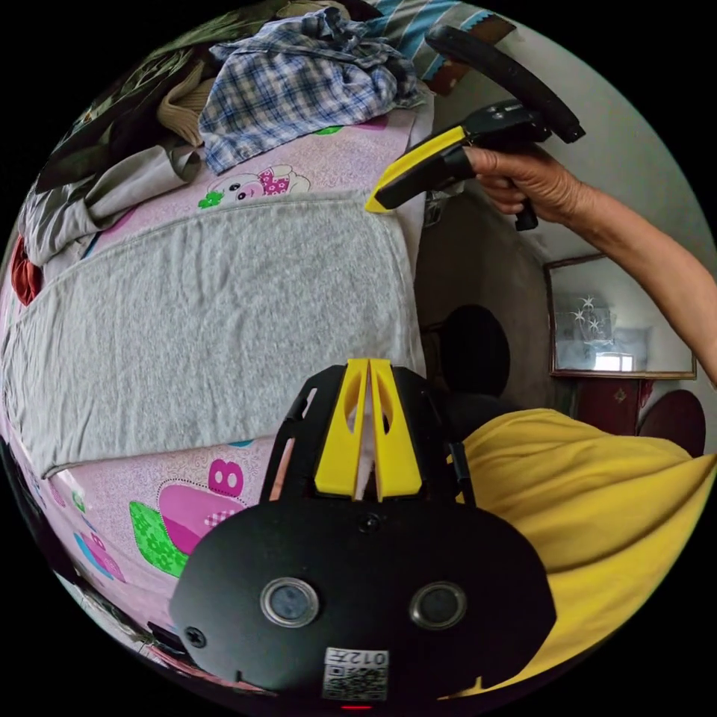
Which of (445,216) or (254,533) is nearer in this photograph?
(254,533)

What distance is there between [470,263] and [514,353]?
0.814m

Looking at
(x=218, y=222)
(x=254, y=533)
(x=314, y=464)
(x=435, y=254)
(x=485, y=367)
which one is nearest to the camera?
(x=254, y=533)

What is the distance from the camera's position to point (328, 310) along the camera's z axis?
0.253 metres

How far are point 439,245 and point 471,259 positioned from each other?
30.4 cm

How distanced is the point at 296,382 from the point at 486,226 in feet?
6.945

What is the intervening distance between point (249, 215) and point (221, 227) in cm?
4.4

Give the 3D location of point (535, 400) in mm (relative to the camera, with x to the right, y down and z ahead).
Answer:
(1648, 325, 1567)

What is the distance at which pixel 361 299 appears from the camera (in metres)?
0.267

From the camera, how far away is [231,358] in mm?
218

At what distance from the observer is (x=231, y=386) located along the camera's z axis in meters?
0.218

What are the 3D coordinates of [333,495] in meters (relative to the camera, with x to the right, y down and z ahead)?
(-0.009, 0.042, 0.061)

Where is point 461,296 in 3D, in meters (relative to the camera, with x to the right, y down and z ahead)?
(0.703, -0.486, 1.317)

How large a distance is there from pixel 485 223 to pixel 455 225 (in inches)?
16.92

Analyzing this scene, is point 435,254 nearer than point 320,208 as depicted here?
No

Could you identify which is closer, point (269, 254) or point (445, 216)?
point (269, 254)

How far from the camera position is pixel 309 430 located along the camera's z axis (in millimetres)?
80

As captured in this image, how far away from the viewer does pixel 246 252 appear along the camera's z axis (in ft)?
0.746

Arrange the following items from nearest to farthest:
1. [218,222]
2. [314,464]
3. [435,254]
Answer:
1. [314,464]
2. [218,222]
3. [435,254]

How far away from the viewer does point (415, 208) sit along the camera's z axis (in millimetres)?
306

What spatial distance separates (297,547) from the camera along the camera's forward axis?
0.133 ft

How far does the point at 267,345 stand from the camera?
0.229m

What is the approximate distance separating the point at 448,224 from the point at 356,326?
163.5 cm
